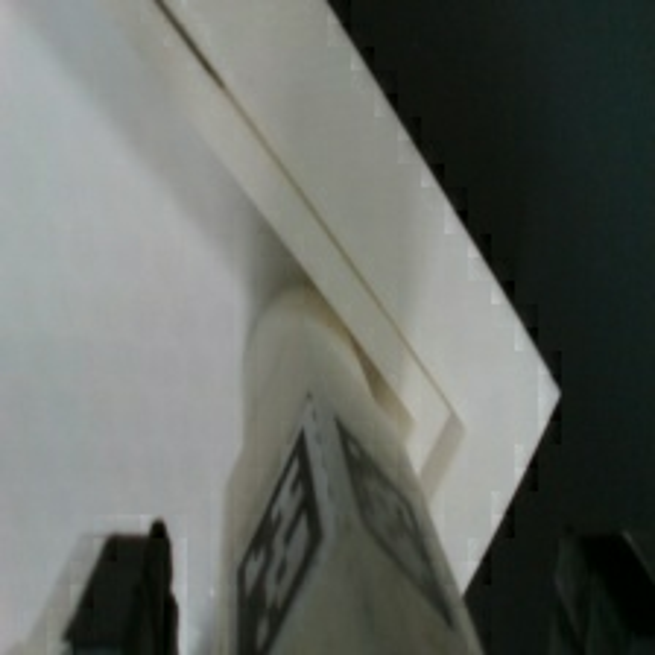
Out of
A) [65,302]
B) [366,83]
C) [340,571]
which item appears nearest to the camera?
[340,571]

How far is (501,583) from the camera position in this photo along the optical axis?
0.556 feet

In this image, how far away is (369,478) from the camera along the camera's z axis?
3.19 inches

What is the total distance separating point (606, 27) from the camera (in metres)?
0.14

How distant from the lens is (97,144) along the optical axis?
115mm

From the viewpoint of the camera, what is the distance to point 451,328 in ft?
0.38

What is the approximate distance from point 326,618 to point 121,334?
0.09 metres

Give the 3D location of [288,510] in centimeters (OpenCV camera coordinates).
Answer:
(-0.8, 1.8, 7.9)

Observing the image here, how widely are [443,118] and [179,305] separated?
80 millimetres

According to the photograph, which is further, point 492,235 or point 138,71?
point 492,235

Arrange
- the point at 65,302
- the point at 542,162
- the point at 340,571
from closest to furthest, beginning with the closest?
the point at 340,571
the point at 65,302
the point at 542,162

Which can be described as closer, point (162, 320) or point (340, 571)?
point (340, 571)

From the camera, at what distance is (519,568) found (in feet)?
0.56

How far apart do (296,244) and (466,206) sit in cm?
6.1

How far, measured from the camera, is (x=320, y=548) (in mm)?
67

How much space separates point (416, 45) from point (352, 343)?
0.164 feet

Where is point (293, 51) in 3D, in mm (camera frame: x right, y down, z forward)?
(-8, -31, 94)

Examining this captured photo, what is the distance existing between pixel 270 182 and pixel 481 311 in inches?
2.16

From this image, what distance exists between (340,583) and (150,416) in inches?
3.45

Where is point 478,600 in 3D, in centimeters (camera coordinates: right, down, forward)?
(5.3, 5.7, 16.9)

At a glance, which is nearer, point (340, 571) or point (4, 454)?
point (340, 571)

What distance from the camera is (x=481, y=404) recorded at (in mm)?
120

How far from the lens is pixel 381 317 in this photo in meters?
0.11
